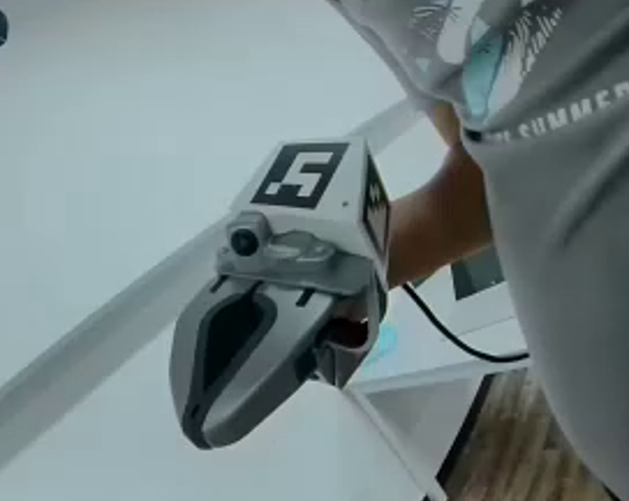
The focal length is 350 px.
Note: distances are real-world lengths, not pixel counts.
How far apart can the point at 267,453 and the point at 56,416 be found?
0.685 metres

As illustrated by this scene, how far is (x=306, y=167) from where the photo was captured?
23.2 cm

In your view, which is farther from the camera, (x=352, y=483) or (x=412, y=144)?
(x=412, y=144)

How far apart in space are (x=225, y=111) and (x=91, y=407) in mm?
1126

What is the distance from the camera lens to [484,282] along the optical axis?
4.027ft

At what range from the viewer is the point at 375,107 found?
1942 mm

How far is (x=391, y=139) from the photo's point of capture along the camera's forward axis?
183.8 cm

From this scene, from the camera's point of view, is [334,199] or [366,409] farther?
[366,409]

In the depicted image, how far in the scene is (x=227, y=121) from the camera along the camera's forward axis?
126.2cm

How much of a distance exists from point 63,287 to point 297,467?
94.3 cm

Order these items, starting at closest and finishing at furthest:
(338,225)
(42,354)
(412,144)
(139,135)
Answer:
(338,225) < (42,354) < (139,135) < (412,144)

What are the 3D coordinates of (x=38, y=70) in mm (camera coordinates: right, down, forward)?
(-785, -633, 854)

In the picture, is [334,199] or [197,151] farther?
[197,151]

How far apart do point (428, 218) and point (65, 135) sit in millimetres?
1002

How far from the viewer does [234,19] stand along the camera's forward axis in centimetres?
149.8

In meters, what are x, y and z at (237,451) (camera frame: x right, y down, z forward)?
(-0.210, 0.627, 0.964)

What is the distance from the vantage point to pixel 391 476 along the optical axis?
124.6cm

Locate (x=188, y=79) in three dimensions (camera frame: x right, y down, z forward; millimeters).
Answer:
(-410, -643, 1214)

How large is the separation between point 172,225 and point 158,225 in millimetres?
44

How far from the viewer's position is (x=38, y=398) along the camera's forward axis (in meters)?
0.707

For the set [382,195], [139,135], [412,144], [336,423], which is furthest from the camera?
[412,144]

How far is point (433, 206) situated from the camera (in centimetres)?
35.4

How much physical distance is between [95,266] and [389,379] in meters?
0.964
